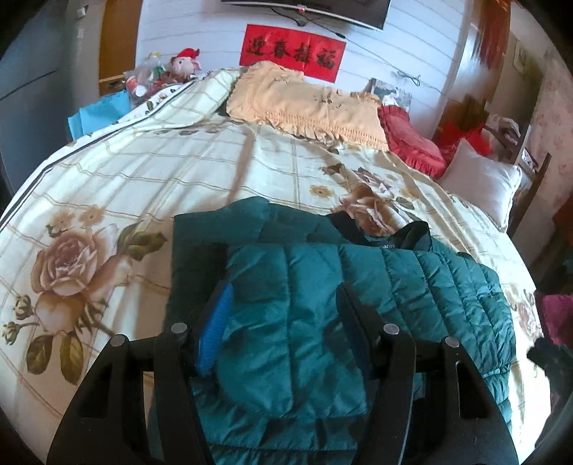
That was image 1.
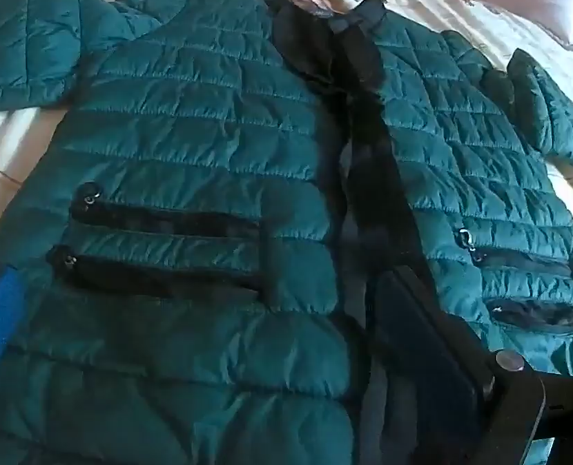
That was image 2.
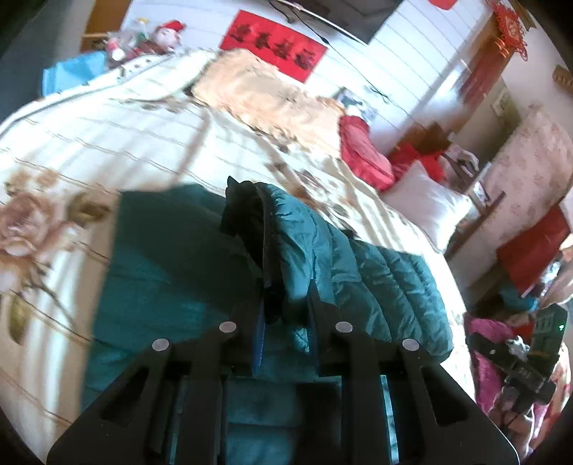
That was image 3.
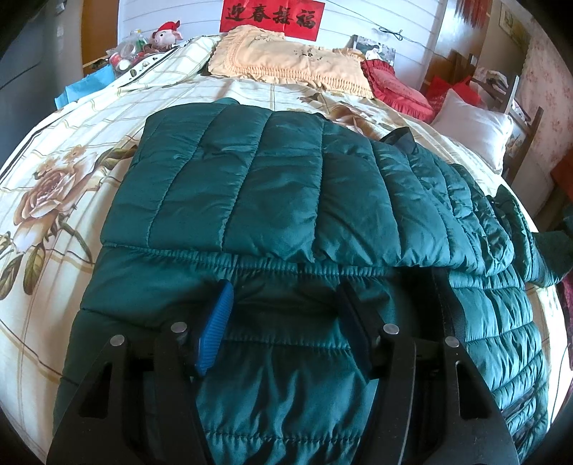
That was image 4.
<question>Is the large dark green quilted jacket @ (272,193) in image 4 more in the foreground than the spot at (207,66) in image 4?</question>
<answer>Yes.</answer>
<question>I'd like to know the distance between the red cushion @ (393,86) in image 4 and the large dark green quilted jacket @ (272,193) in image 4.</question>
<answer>~0.959 m.</answer>
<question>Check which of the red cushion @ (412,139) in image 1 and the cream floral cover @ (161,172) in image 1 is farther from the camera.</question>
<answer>The red cushion.</answer>
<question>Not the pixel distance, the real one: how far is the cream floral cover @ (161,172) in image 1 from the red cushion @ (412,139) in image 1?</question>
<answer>~0.924 m.</answer>
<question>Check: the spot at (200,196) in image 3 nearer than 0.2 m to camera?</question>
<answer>No.</answer>
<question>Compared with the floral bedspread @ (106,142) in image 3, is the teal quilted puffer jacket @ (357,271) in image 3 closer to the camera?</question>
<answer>Yes.</answer>
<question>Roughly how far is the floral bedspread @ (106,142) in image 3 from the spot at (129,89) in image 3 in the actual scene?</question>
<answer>~0.378 m.</answer>
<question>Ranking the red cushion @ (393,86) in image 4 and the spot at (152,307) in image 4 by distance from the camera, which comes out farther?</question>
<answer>The red cushion @ (393,86) in image 4.</answer>
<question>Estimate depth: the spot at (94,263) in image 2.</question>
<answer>~0.211 m.</answer>
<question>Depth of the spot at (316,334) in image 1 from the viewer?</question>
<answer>~0.137 m.</answer>
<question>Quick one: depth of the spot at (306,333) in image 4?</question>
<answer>~0.096 m.</answer>
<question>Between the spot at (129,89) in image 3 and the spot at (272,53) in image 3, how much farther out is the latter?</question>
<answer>~0.351 m.</answer>
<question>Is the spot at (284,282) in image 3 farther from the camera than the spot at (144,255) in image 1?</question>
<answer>No.</answer>
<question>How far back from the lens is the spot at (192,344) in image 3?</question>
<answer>~0.068 m.</answer>
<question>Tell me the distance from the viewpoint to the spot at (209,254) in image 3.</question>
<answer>~0.205 m.</answer>
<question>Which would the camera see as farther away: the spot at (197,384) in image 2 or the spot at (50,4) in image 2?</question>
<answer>The spot at (50,4) in image 2.</answer>
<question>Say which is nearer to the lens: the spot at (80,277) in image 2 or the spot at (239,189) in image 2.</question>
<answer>The spot at (80,277) in image 2.</answer>
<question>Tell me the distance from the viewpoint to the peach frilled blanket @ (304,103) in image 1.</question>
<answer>~0.738 m.</answer>
